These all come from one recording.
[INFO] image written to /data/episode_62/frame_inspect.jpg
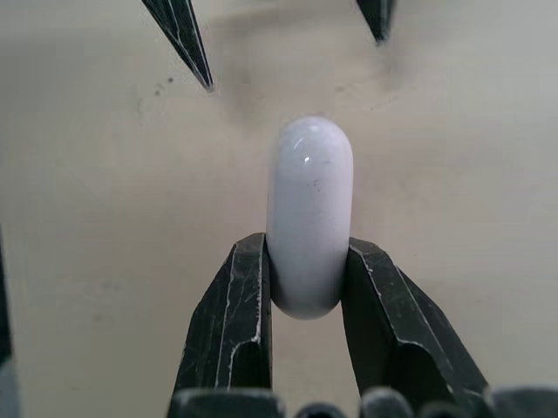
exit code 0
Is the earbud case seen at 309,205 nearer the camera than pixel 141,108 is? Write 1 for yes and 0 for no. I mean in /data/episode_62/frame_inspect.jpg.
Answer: 1
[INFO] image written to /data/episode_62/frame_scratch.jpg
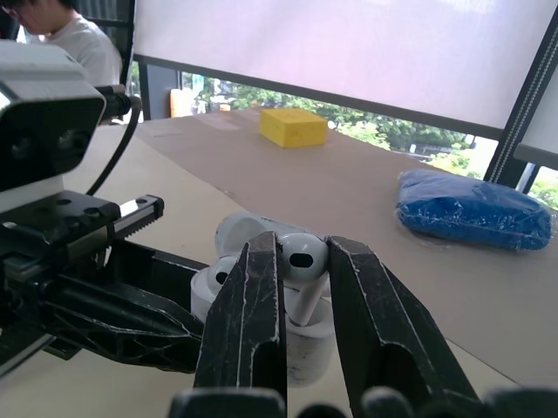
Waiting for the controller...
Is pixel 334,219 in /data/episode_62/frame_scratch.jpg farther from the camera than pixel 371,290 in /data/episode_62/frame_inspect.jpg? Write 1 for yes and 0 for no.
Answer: 1
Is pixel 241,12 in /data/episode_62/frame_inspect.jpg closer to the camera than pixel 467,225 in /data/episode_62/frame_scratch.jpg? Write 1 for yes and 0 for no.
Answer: 1
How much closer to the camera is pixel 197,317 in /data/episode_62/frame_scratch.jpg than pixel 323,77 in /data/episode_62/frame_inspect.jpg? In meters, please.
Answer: 0.054 meters
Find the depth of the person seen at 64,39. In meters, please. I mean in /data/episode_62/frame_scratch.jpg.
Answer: around 1.049 meters
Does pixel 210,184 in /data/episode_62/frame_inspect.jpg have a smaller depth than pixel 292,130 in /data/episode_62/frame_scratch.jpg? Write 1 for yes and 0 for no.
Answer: 1
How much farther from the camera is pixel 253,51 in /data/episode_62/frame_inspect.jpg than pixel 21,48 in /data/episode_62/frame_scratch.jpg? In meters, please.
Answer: 0.056 meters
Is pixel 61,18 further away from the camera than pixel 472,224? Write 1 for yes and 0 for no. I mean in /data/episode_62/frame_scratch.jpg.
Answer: 1
